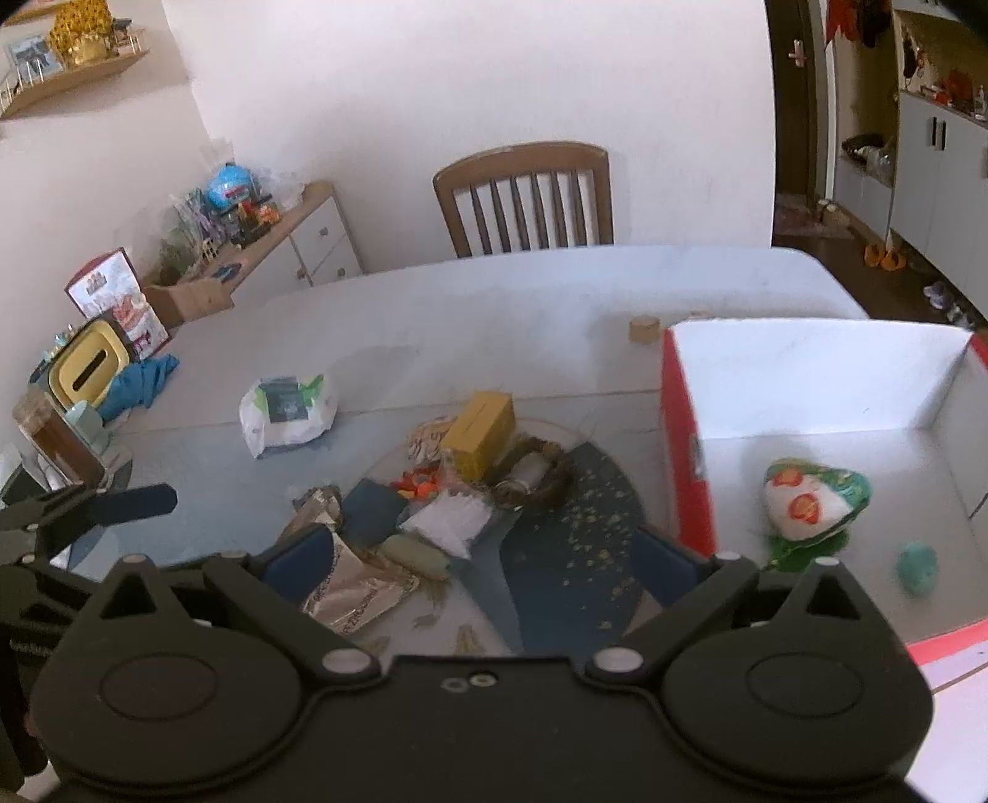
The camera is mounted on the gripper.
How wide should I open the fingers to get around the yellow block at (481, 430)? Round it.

about 4 cm

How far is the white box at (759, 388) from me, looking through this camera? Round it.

about 29 cm

